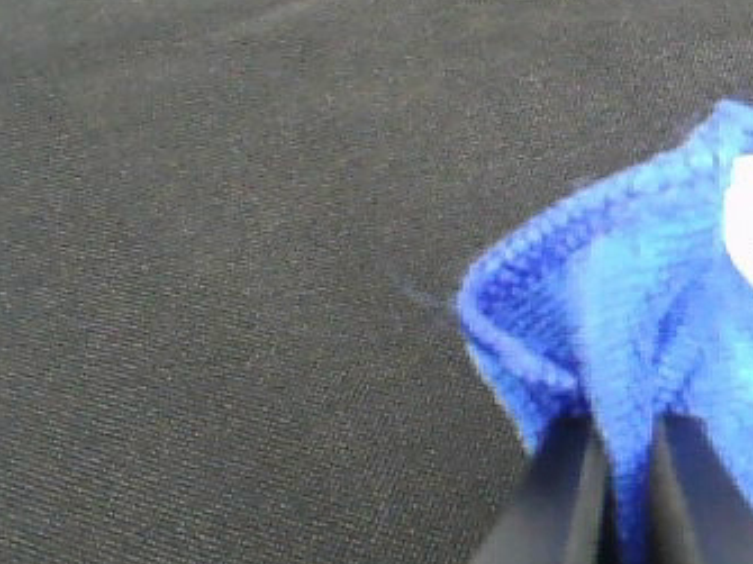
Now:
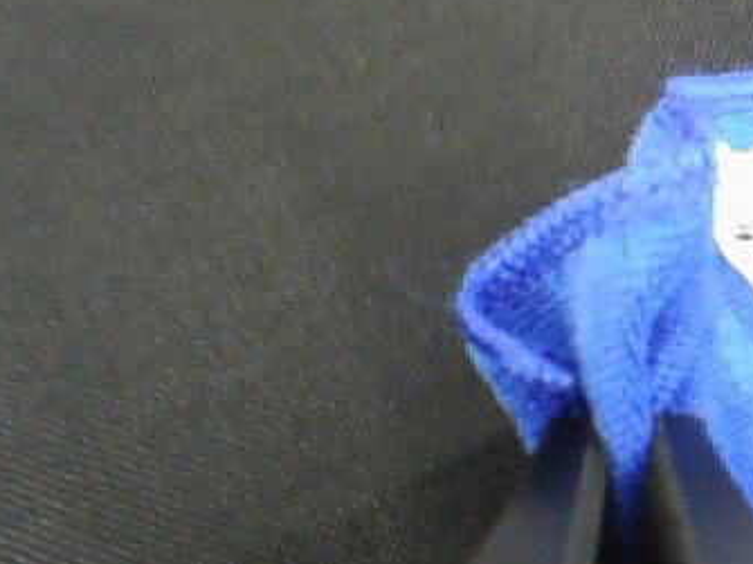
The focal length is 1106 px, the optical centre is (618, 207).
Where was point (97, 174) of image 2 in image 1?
[205, 425]
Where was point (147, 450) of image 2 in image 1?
out of view
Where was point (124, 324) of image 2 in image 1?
[233, 552]
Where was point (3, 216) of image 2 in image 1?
[133, 463]
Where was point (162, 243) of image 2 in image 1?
[258, 484]
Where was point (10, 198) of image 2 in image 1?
[138, 448]
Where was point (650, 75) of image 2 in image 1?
hidden
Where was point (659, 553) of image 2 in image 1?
on the gripper
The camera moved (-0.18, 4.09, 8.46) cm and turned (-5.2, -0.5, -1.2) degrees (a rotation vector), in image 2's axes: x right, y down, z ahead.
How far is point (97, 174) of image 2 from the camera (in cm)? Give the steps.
Match in image 1: (205, 425)
Lens distortion: small
Without the rotation = (205, 425) rotated by (5.2, 0.5, 1.2) degrees = (218, 313)
Shift in y = 313 − 174 = 139 px
Pixels from centre = 313 − 207 = 106 px
Depth = (focal length × move down − pixels from centre × move ahead) / shift = (1106 × 4.09 − 106 × 8.46) / 139 = (4523.54 − 896.76) / 139 = 3626.78 / 139 = 26.1 cm
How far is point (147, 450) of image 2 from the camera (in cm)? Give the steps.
Match in image 1: out of view, so can't triangulate
Depth by eye ≈ 22.2 cm
